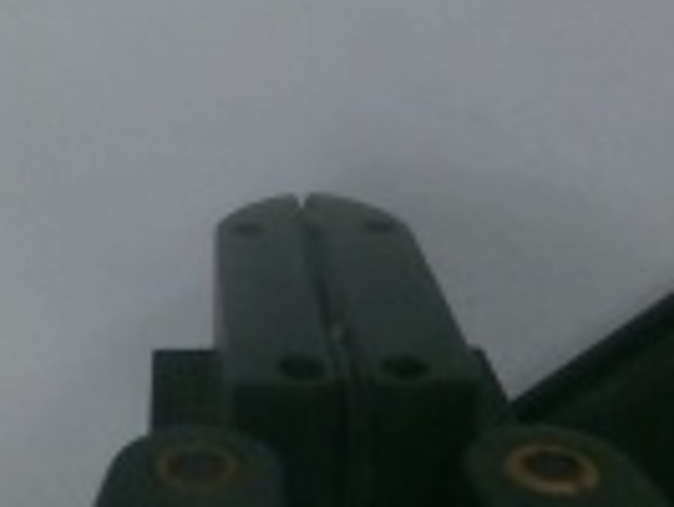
The picture puts the point at (195, 256) at a depth of 11.9 cm.
Depth-wise, of the point at (103, 372) and the point at (286, 266), the nearer is the point at (286, 266).
For the point at (149, 195) versus the point at (494, 499), the deeper object is the point at (149, 195).
In camera coordinates, the point at (453, 63) has a depth of 11.6 cm.
